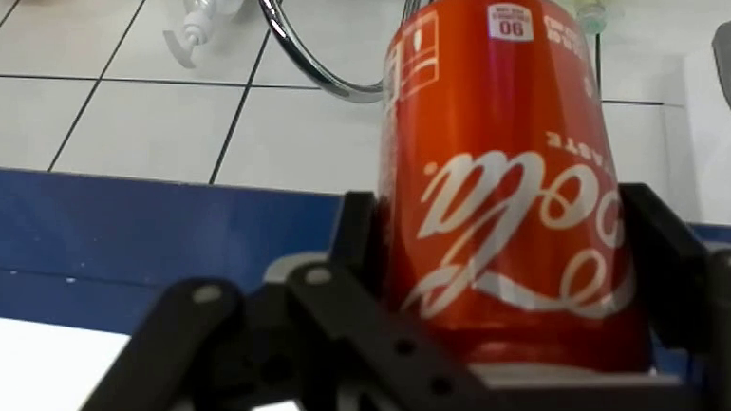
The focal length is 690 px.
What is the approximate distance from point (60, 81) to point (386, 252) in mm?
850

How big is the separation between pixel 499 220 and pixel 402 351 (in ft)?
0.146

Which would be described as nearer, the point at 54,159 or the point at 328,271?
the point at 328,271

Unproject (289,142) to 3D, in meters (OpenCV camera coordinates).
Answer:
(-0.085, -0.070, 0.768)

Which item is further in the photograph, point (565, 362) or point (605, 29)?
point (605, 29)

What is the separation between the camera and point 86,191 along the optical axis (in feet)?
1.050

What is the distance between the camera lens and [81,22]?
94.6 centimetres

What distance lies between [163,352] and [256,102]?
2.383ft

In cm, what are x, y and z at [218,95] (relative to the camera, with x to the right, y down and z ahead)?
(-17.7, -13.3, 82.5)

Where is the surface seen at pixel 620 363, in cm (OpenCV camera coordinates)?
(4.6, 2.8, 12.7)

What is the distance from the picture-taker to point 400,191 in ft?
0.495

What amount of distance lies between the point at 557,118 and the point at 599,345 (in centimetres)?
4.8

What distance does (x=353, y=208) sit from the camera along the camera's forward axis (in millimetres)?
156

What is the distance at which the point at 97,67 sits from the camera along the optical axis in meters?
0.885

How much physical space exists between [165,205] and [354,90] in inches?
13.41

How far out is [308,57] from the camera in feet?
1.927

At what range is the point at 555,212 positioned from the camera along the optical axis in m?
0.135

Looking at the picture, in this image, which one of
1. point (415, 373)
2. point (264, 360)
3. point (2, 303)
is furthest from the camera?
point (2, 303)

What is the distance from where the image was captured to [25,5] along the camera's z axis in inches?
38.71

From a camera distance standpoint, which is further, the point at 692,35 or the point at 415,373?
the point at 692,35

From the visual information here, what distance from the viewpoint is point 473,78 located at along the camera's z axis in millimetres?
153

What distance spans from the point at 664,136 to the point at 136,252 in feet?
1.906

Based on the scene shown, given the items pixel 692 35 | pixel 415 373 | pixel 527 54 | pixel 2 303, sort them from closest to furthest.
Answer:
pixel 415 373, pixel 527 54, pixel 2 303, pixel 692 35
